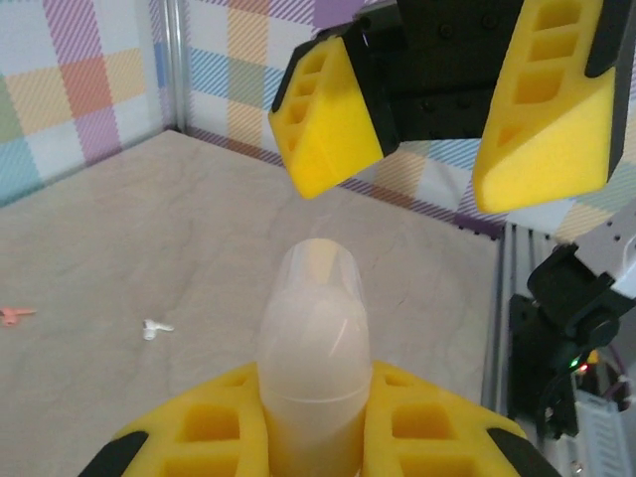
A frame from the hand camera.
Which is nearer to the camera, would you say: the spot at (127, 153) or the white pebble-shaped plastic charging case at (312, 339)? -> The white pebble-shaped plastic charging case at (312, 339)
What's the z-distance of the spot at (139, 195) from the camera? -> 647 mm
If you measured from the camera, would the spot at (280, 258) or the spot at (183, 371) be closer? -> The spot at (183, 371)
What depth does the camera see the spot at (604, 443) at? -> 405 mm
